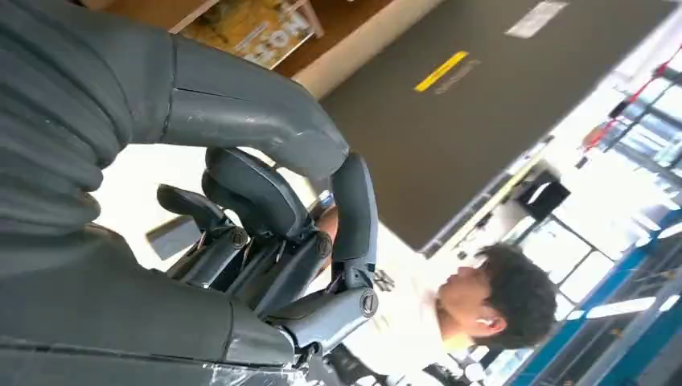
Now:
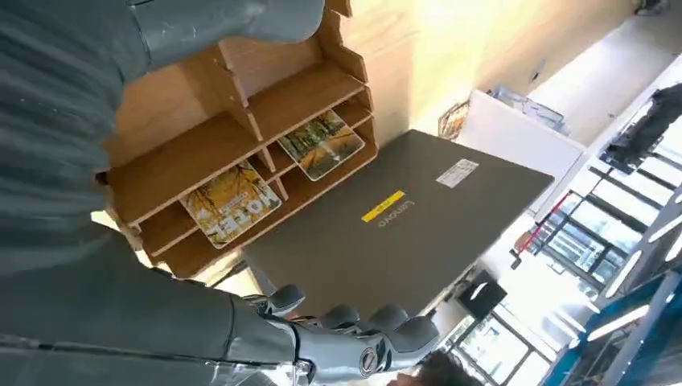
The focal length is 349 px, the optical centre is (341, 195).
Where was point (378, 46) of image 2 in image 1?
out of view
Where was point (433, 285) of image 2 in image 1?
[509, 151]
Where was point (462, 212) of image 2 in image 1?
[543, 65]
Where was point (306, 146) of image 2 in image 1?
out of view
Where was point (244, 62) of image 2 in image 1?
out of view
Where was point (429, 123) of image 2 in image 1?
out of view
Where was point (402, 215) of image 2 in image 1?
[465, 79]
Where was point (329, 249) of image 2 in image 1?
[379, 126]
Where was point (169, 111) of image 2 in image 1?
out of view
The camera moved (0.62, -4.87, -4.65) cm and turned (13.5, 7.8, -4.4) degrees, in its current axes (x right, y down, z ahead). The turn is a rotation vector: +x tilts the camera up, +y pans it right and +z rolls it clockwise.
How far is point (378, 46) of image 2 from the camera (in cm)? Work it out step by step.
Same point in image 1: out of view, so can't triangulate
Depth ≈ 41.4 cm
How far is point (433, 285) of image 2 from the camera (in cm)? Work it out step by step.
Same point in image 1: (509, 151)
Lens distortion: small
With the camera's turn undone = (509, 151) rotated by (-13.5, -7.8, 4.4) degrees = (454, 244)
Shift in y = 244 − 285 = -41 px
Pixels from centre = 244 − 195 = 49 px
Depth = (focal length × move down − pixels from centre × move ahead) ÷ shift = (349 × (-4.87) − 49 × (-4.65)) ÷ (-41) = (-1699.63 − (-227.85)) ÷ (-41) = -1471.78 ÷ (-41) = 35.9 cm
